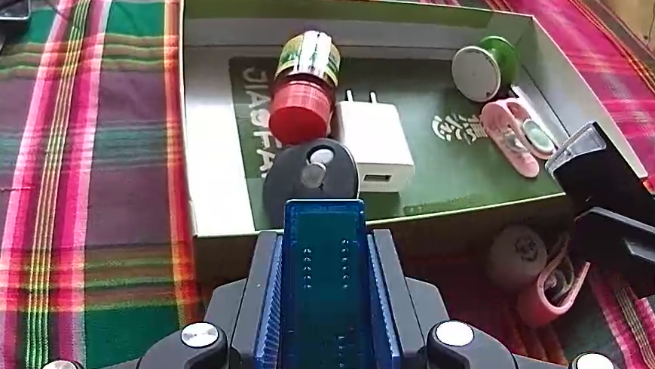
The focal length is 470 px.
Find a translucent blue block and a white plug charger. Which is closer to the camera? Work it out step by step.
Translucent blue block: pixel (327, 356), depth ≈ 10.6 cm
White plug charger: pixel (368, 131), depth ≈ 21.3 cm
Depths: 10.6 < 21.3
Closer: translucent blue block
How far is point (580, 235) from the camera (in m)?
0.137
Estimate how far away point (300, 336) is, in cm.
10.8
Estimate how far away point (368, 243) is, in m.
0.115
